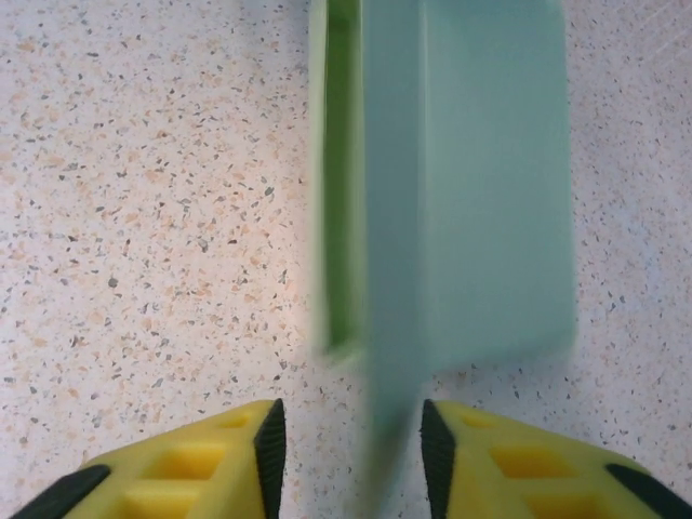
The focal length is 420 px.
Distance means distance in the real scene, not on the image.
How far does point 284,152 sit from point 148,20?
0.293ft

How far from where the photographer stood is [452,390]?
19.3 centimetres

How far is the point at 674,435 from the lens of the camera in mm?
225

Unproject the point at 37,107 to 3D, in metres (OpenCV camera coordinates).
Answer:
(-0.126, -0.064, 0.170)

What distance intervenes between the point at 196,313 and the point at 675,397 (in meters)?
0.26

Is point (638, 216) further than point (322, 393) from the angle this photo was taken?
Yes

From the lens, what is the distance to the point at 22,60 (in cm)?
17.4

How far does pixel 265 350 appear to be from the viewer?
17.2 centimetres

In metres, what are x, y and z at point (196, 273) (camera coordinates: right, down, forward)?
(-0.062, 0.004, 0.172)

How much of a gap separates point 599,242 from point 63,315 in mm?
272

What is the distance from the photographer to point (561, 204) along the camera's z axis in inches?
9.63

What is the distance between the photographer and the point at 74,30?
18.4 cm

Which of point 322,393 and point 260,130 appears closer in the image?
point 322,393

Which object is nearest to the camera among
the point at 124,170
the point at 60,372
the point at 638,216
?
the point at 60,372

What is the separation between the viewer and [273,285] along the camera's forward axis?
18.0 cm

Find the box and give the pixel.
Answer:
(464,195)

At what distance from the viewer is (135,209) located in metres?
0.17

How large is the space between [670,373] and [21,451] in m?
0.31
